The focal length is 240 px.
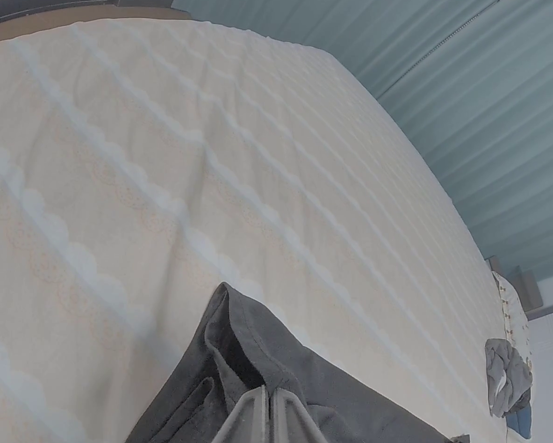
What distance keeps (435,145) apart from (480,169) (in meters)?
0.30

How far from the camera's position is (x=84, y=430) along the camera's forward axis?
0.08 metres

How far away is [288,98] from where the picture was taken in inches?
17.03

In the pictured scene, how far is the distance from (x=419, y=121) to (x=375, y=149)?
967 mm

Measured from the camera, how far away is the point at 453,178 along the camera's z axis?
1297mm

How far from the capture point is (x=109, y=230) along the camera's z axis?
14.6cm

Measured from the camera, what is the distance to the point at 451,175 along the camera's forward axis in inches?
50.96

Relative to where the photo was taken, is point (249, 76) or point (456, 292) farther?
point (456, 292)

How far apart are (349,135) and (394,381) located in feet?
1.54

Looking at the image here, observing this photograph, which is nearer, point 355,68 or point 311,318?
point 311,318

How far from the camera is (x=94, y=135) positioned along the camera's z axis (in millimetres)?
176

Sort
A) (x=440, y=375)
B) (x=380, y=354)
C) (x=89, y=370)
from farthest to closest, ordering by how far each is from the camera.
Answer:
(x=440, y=375)
(x=380, y=354)
(x=89, y=370)

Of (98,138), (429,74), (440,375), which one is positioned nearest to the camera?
(98,138)

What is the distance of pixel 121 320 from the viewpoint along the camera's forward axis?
0.12 metres

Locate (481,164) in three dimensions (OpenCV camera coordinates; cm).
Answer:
(117.9, -38.2, 117.4)

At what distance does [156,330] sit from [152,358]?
0.71 inches

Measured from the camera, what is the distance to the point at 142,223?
0.535ft

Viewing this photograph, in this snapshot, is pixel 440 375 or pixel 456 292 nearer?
pixel 440 375

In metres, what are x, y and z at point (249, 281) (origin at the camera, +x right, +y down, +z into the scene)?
(-0.021, 0.048, 0.191)

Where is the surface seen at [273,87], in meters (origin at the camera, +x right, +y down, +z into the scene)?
(-0.004, -0.243, 0.423)

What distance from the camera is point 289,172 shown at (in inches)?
11.89

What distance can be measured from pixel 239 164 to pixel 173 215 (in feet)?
0.34

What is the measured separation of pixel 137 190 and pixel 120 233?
1.57 inches
